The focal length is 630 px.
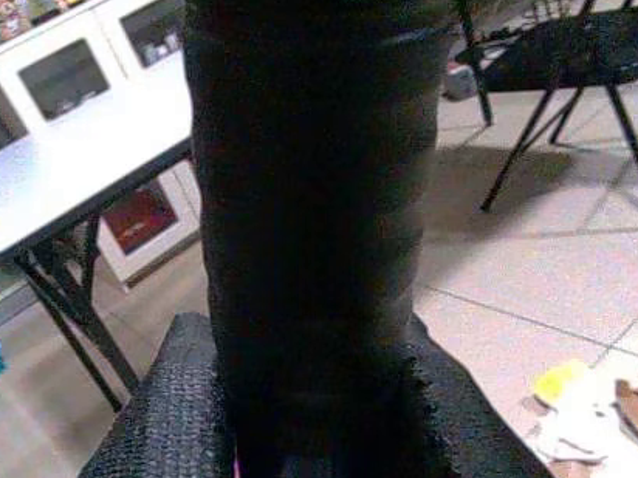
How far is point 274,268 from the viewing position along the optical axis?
61mm

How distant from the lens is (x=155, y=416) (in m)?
0.066

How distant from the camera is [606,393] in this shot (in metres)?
1.139

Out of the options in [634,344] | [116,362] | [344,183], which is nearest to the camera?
[344,183]

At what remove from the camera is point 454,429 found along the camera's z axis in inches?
2.70

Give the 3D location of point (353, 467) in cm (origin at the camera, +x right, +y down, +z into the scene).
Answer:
(0.4, 2.8, 7.5)

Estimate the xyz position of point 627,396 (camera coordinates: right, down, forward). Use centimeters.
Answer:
(52.8, 27.4, 112.2)

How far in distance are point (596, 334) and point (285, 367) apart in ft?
4.443

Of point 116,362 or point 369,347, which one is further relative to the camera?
point 116,362

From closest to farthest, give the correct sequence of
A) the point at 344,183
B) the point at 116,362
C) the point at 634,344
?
the point at 344,183 < the point at 116,362 < the point at 634,344

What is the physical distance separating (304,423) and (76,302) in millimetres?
876

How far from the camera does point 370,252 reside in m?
0.062

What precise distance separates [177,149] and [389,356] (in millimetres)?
895

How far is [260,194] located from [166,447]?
27mm

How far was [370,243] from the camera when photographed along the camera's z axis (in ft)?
0.201

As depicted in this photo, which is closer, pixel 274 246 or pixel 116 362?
pixel 274 246

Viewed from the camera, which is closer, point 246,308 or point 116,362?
point 246,308

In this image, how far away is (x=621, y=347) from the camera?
124.8cm

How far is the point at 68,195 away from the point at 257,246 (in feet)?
2.989

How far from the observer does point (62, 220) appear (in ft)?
2.722

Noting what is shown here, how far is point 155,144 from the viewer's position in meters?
0.956

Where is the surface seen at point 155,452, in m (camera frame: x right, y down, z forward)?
(-0.016, 0.021, 0.060)
